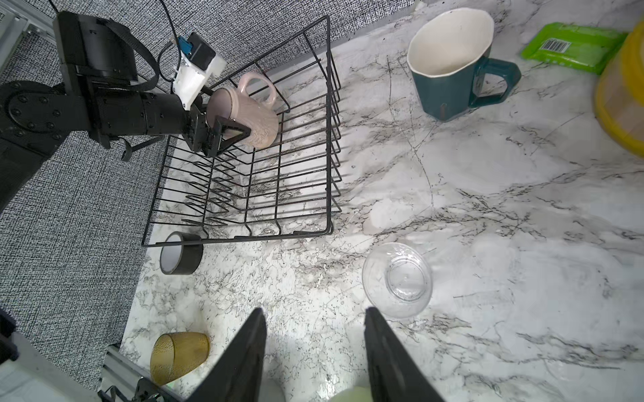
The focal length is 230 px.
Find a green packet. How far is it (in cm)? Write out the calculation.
Position in the image: (575, 46)
Edges: (569, 67), (578, 25)
Apparent span = sqrt((578 - 569)^2 + (67 - 25)^2) = 43 px
True span ≈ 5.1 cm
Distance from the camera = focal length * true span / apparent span = 230 * 5.1 / 43 = 27.3 cm
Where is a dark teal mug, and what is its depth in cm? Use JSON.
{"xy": [437, 59], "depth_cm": 29.3}
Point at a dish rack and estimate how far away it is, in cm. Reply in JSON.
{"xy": [251, 194], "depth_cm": 52.0}
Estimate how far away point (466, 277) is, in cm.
27.6
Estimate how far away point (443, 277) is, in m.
0.288
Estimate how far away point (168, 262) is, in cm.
53.9
